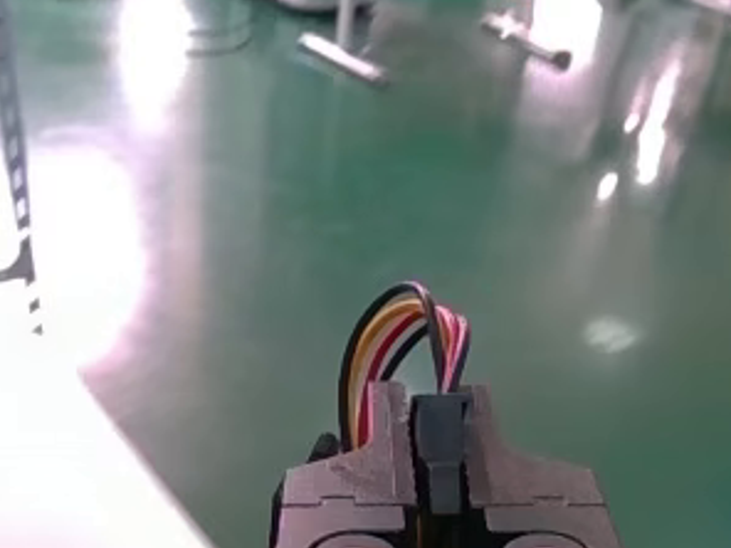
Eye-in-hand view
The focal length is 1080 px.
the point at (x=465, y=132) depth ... 356 cm.
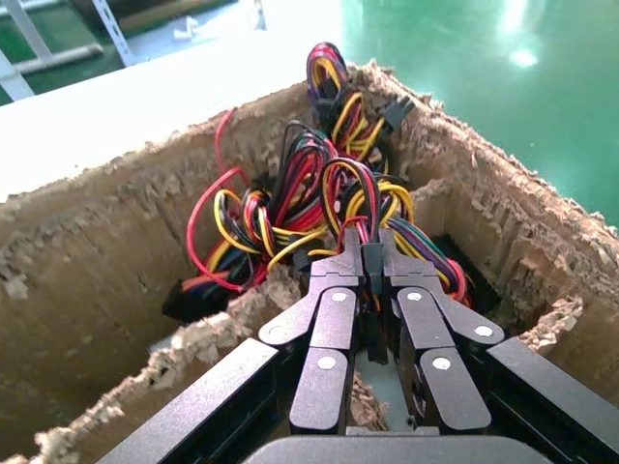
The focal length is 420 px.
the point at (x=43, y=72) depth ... 236 cm.
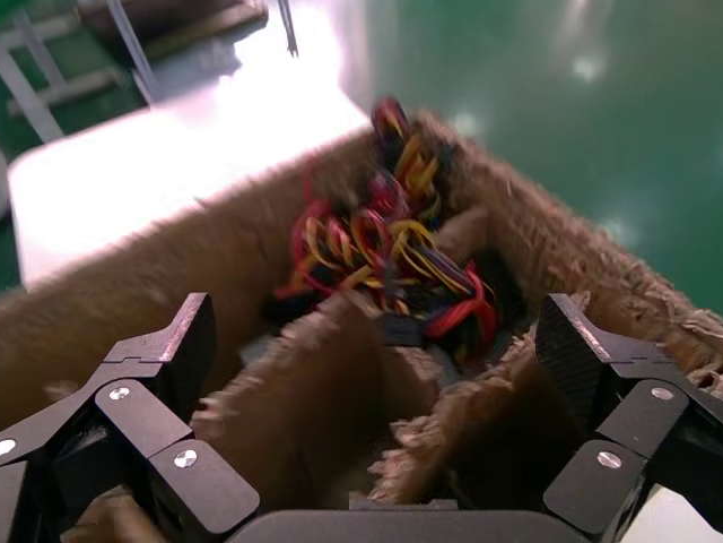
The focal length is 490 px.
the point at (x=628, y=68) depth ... 209 cm.
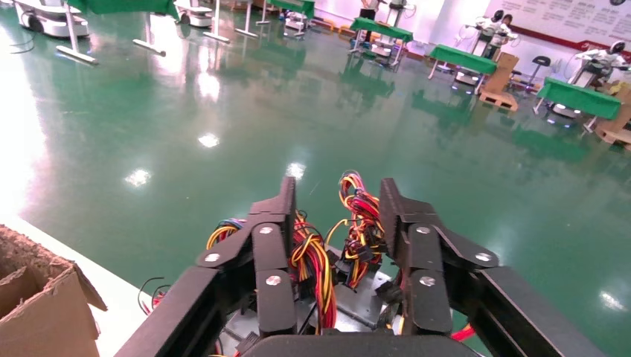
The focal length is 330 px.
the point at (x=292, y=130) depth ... 309 cm.
